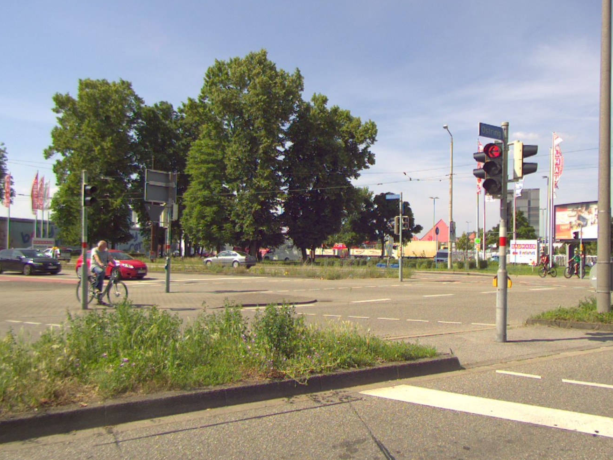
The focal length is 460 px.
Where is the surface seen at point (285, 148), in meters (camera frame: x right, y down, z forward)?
(-2.40, -8.75, 51.78)

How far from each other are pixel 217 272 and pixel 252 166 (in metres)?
24.6

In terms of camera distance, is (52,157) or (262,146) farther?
(52,157)

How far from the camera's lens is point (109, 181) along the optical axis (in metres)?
57.3

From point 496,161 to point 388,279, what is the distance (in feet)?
48.8

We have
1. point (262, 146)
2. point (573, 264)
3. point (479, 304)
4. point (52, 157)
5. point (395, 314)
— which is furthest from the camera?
point (52, 157)

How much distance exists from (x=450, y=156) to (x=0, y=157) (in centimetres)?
7563

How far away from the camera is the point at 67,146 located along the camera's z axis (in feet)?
214

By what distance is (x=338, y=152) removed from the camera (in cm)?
4948

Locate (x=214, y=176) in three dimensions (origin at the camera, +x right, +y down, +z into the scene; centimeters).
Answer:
(-994, -553, 5011)

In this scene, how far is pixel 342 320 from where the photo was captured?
9470 millimetres

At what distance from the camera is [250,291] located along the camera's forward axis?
15.7m

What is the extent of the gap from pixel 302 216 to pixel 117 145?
24.7 meters

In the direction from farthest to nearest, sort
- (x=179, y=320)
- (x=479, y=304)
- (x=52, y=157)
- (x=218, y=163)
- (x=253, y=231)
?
1. (x=52, y=157)
2. (x=218, y=163)
3. (x=253, y=231)
4. (x=479, y=304)
5. (x=179, y=320)

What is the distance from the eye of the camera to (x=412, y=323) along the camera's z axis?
8.87 meters

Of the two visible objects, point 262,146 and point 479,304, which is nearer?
point 479,304

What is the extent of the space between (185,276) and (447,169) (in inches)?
918

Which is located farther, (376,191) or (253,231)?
(376,191)

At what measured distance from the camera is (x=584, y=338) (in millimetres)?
7363

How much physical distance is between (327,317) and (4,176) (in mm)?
73925

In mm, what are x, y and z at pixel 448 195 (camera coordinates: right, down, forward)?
(11458, -2653, 36910)

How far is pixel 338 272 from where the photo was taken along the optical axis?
2516 cm

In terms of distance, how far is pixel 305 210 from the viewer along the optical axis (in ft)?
171
